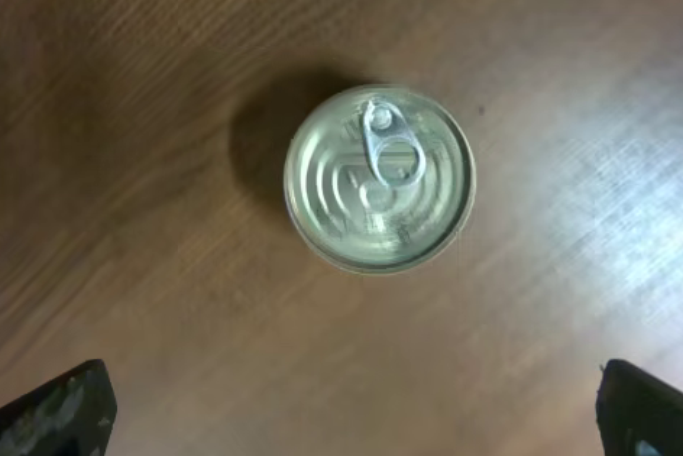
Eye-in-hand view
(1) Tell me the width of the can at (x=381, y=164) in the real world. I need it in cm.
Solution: To grasp the can at (x=381, y=164), the gripper must open about 7.6 centimeters.
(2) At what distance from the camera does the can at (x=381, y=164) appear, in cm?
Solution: In camera coordinates, the can at (x=381, y=164) has a depth of 18.5 centimeters.
